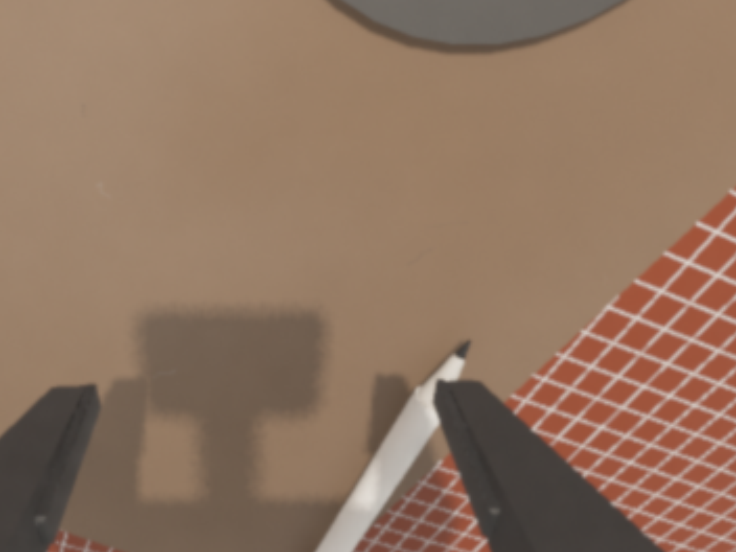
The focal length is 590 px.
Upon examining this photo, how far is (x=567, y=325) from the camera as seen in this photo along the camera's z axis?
0.563ft

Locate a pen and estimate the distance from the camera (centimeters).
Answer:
[379,479], 18.5 centimeters

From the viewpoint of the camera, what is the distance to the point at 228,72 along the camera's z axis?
131mm

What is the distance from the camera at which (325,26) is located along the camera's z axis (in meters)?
0.129

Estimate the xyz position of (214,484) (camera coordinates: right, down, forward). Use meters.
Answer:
(-0.054, 0.074, 0.196)

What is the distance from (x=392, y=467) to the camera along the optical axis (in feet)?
0.596

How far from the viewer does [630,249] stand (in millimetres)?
161

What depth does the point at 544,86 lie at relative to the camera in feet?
0.457

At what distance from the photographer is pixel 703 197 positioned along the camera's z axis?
15.6 cm

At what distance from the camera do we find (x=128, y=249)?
14.9 cm

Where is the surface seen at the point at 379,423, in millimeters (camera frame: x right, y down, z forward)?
(3, 47, 186)
